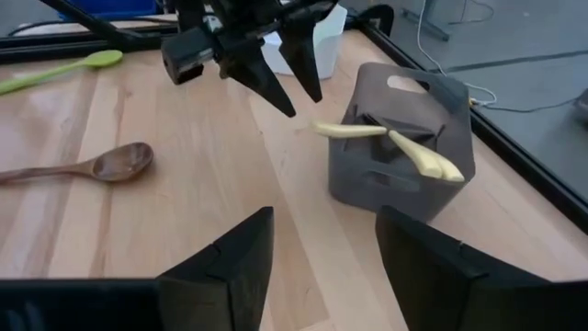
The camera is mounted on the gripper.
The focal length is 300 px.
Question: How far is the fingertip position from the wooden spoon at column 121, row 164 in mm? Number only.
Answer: 319

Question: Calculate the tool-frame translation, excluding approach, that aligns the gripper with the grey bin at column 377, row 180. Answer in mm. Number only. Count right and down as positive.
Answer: [69, 60]

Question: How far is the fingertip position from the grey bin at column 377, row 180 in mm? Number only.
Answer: 196

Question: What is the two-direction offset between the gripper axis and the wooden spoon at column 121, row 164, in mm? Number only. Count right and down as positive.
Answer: [-215, 62]

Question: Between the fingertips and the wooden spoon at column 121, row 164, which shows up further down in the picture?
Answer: the fingertips

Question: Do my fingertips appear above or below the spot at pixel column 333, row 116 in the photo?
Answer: below

